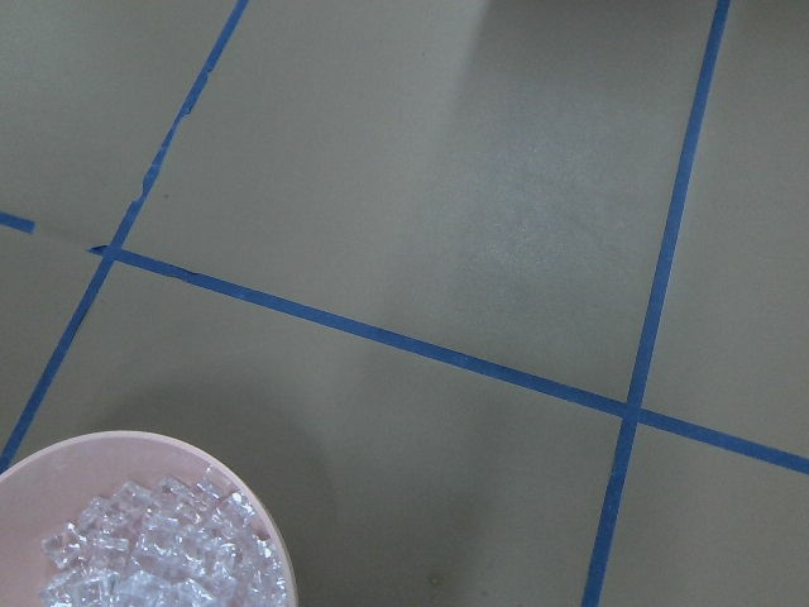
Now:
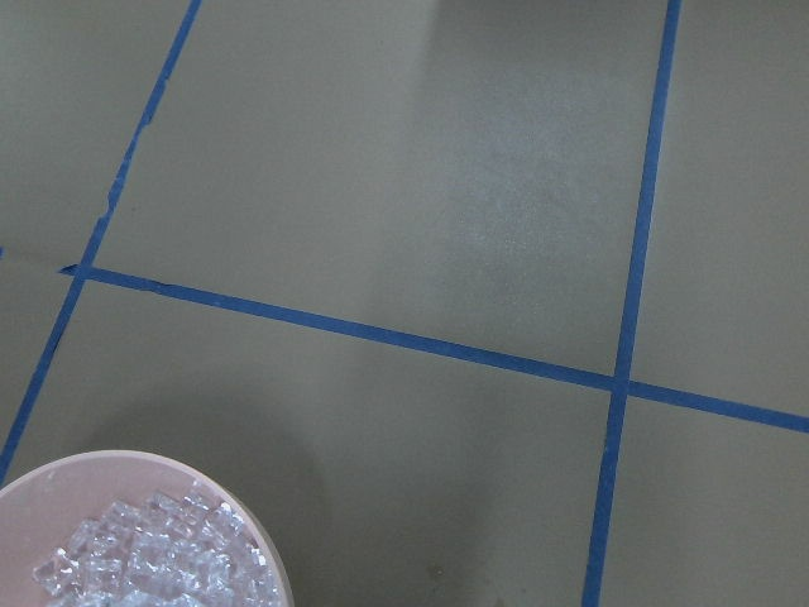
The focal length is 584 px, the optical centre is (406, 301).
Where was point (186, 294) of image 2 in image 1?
[211, 284]
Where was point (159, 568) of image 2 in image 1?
[167, 551]
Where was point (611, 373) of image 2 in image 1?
[623, 399]
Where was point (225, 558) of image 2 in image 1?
[232, 547]
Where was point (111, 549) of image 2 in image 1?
[120, 528]
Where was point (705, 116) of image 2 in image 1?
[736, 155]
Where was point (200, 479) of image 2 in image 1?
[214, 466]
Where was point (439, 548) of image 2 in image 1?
[440, 556]
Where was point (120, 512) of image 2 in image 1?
[132, 493]
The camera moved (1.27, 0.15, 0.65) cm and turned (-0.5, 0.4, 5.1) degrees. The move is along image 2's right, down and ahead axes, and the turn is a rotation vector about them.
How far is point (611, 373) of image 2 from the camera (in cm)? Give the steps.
Match in image 1: (623, 399)
Lens distortion: small
Corrected for the turn = (623, 399) rotated by (0.5, -0.4, -5.1) degrees = (626, 374)
Shift in x = 626 − 611 = 15 px
Pixels from centre = 626 − 406 = 220 px
Depth = (focal length × move right − pixels from centre × move ahead) / shift = (584 × 1.27 − 220 × 0.65) / 15 = (741.68 − 143) / 15 = 598.68 / 15 = 39.9 cm
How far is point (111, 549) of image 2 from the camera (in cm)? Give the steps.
Match in image 1: (120, 528)
Lens distortion: small
Corrected for the turn = (120, 528) rotated by (0.5, -0.4, -5.1) degrees = (137, 548)
Shift in x = 137 − 111 = 26 px
Pixels from centre = 137 − 406 = -269 px
Depth = (focal length × move right − pixels from centre × move ahead) / shift = (584 × 1.27 − (-269) × 0.65) / 26 = (741.68 − (-174.85)) / 26 = 916.53 / 26 = 35.3 cm
